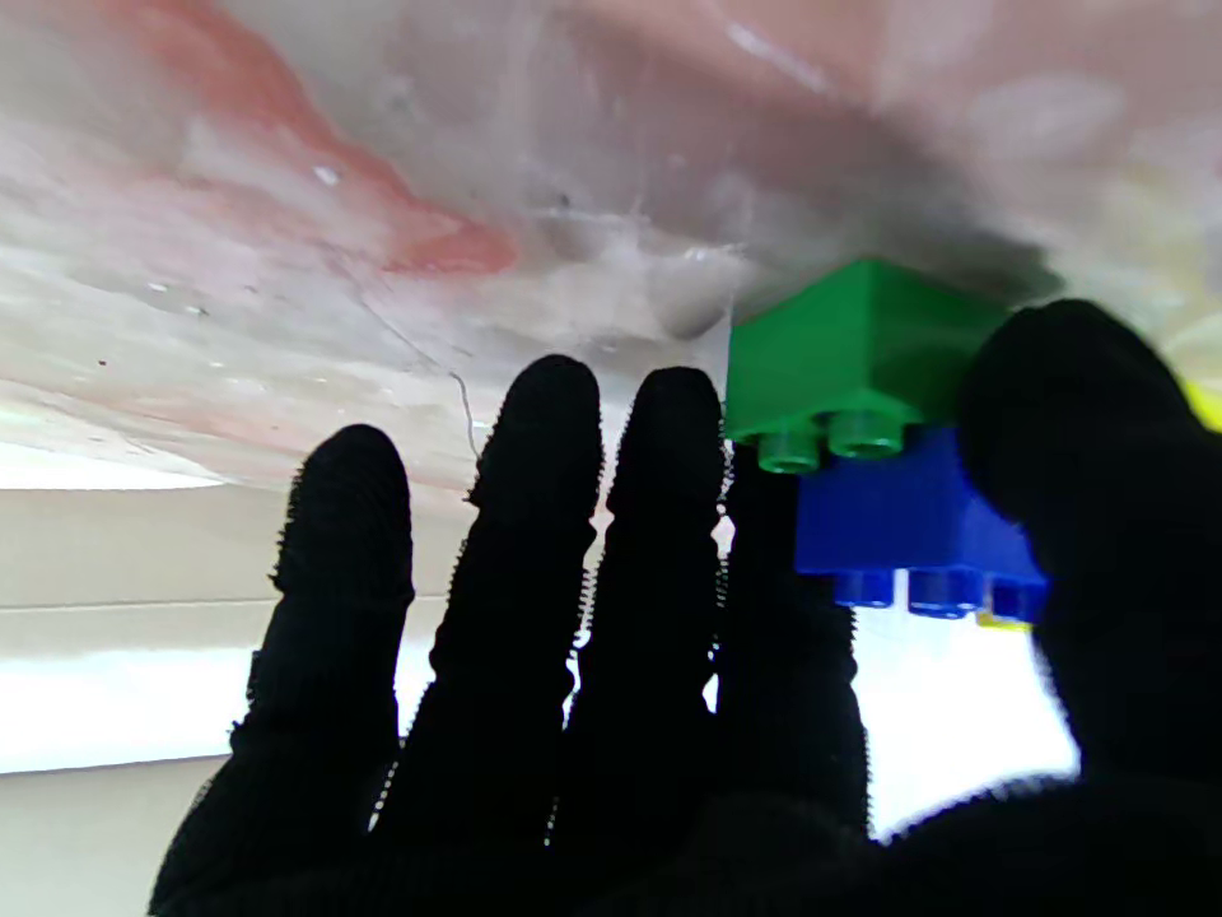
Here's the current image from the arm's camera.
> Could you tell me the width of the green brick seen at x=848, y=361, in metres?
Approx. 0.023 m
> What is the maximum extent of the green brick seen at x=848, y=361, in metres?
Approx. 0.038 m
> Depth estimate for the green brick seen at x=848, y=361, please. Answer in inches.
Approx. 3.5 in
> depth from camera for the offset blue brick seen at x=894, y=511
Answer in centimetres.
Approx. 9.6 cm
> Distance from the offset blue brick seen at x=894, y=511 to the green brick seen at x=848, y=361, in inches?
Approx. 0.9 in
